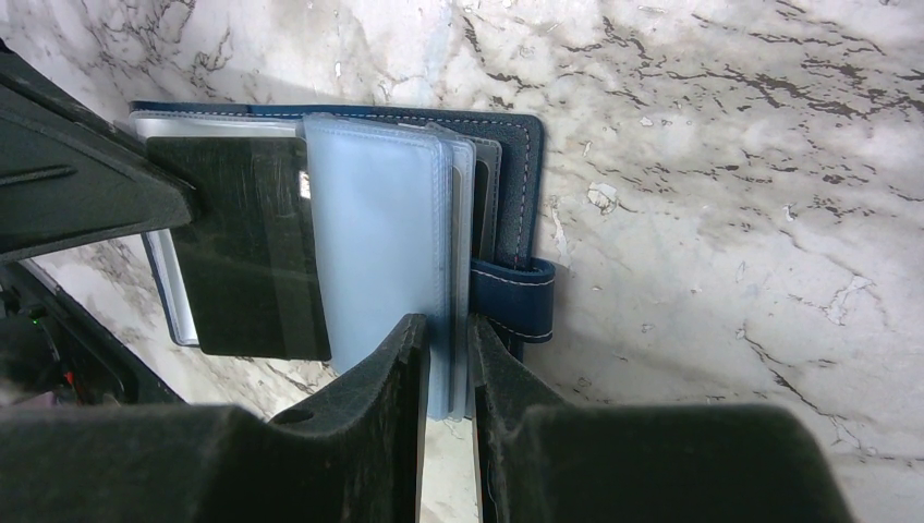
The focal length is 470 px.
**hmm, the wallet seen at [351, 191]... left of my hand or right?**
The answer is left.

